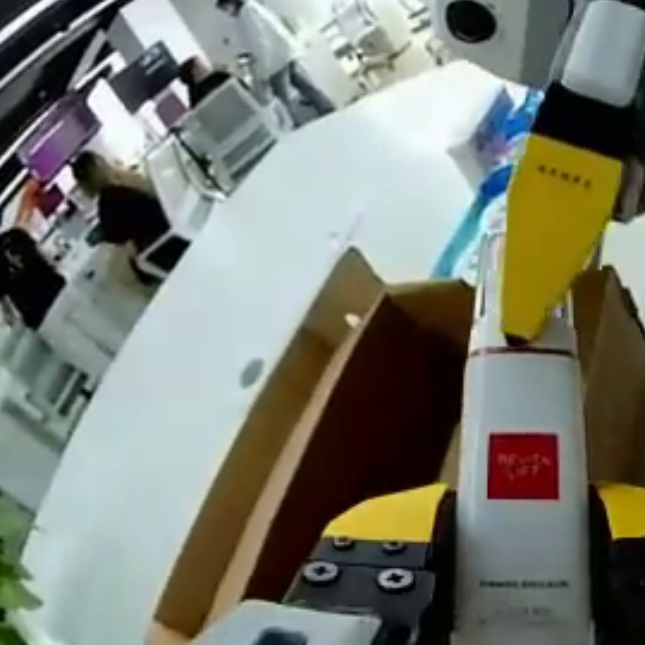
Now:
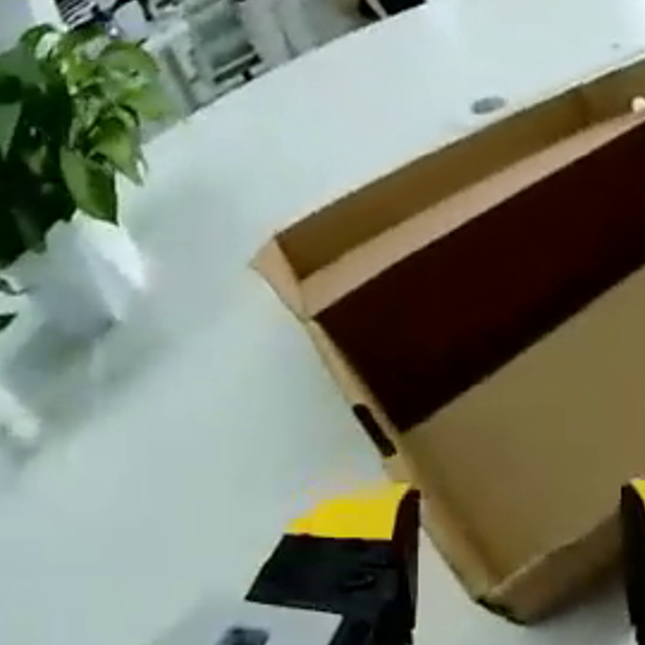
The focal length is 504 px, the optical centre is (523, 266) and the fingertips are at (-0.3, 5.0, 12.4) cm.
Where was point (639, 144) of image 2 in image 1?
[366, 359]
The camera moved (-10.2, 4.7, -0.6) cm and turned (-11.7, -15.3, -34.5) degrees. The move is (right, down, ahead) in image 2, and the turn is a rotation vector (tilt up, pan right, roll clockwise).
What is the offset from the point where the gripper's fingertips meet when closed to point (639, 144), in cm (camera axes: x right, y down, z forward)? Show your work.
In image 1: (366, 359)
Lens distortion: too large to triangulate
Depth ≈ 29.9 cm
Right of the camera ≈ 7.1 cm
Down from the camera ≈ -7.5 cm
From the fingertips = (right, down, depth) - fingertips = (7.1, -7.5, 29.9) - (-0.3, 5.0, 12.4) = (7.4, -12.5, 17.5) cm
Is that point where the fingertips would close? no
